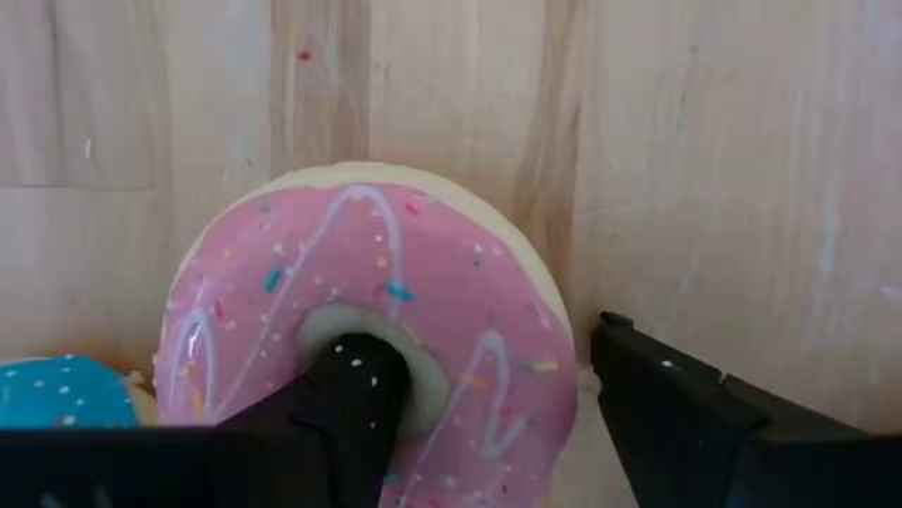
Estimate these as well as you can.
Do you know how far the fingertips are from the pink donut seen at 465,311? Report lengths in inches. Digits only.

1.3

